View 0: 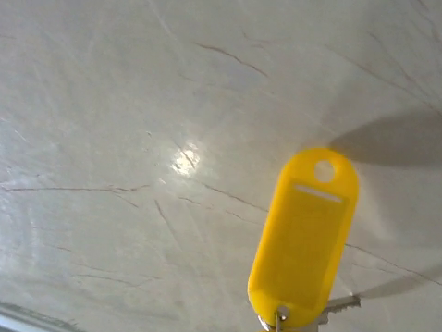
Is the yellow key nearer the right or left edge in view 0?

right

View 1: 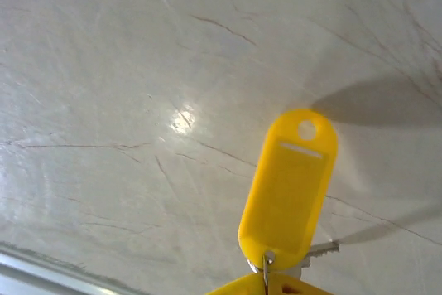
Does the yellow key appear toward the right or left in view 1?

right

